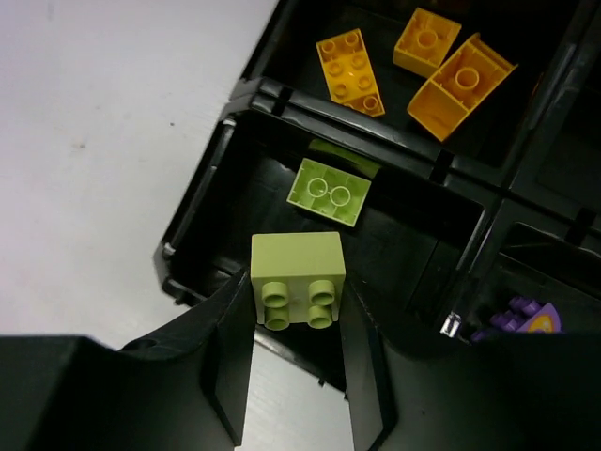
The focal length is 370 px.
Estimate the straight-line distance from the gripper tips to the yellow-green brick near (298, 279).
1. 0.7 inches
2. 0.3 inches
1
